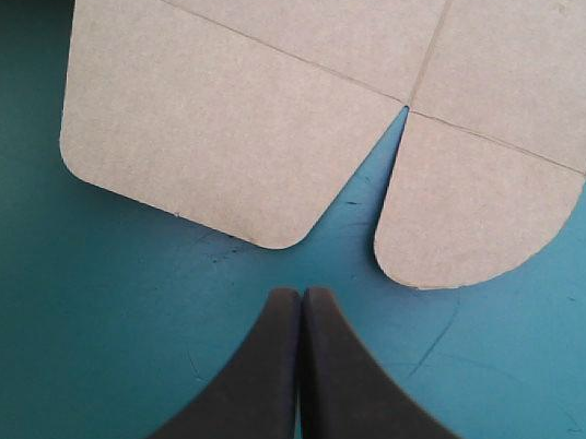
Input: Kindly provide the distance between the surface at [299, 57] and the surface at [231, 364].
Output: 21.6 cm
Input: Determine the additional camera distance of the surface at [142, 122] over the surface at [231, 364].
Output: 18.6 cm
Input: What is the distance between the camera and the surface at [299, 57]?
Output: 27.5 cm
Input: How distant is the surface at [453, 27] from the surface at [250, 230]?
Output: 15.0 cm
